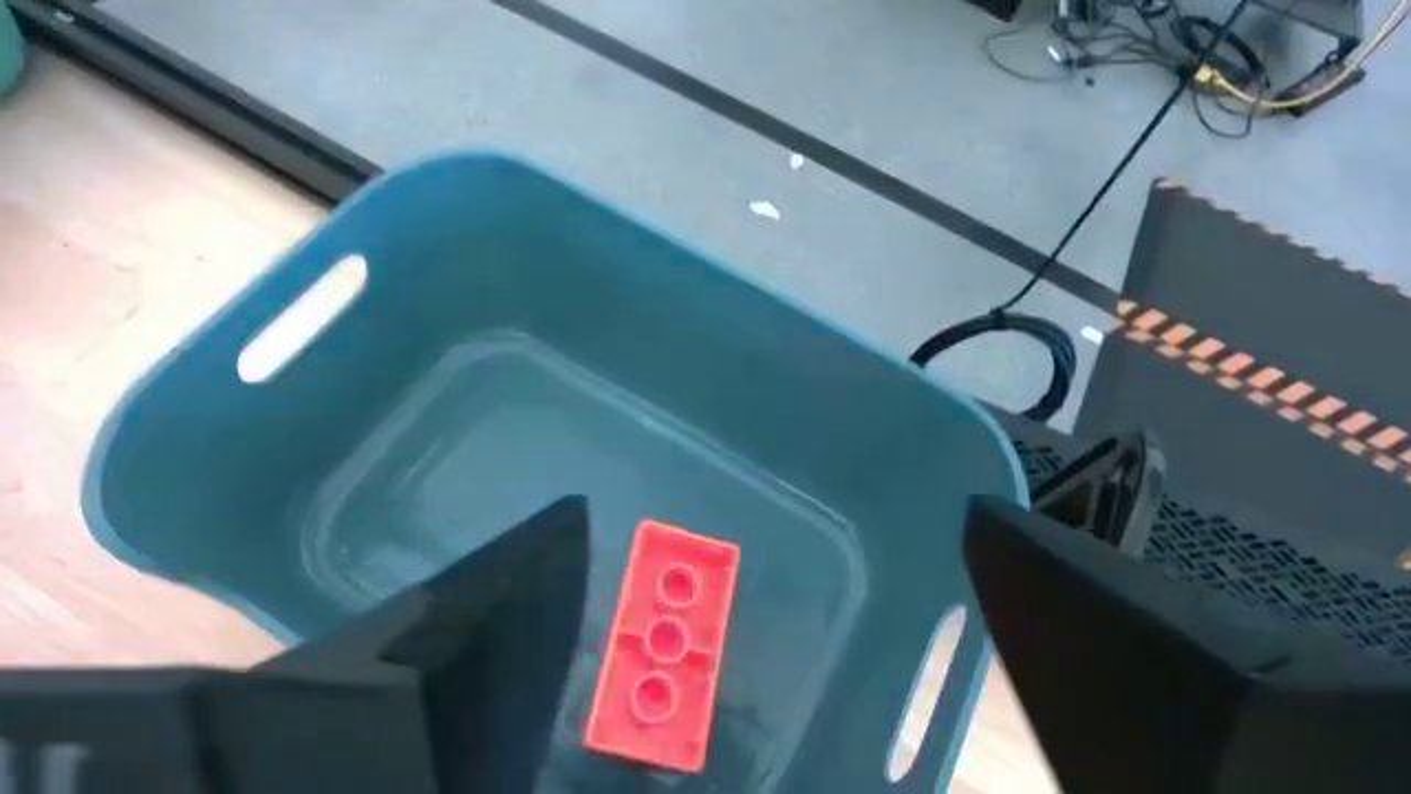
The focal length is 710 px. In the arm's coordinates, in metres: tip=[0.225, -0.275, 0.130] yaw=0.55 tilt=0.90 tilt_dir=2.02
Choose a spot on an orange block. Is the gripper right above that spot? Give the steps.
Orange block: pixel (660, 640)
Going straight down, the gripper lands at: (701, 650)
Gap right in the picture ~ -0.011 m
Gap up in the picture ~ 0.002 m
Picture right, in the arm's axes = (cos(yaw), sin(yaw)) = (cos(0.55), sin(0.55)) = (0.853, 0.523)
Picture up, in the arm's axes = (-sin(yaw), cos(yaw)) = (-0.523, 0.853)
Move = gap right * picture right + gap up * picture up = -0.011 * (0.853, 0.523) + 0.002 * (-0.523, 0.853) = (-0.010, -0.004) m
New position = tip + move = (0.225, -0.275) + (-0.010, -0.004) = (0.215, -0.279) m
Distance to move = sqrt((-0.010)**2 + (-0.004)**2) = 0.011 m
Lined up (within 0.02 m)? 0.011 < 0.02, so yes
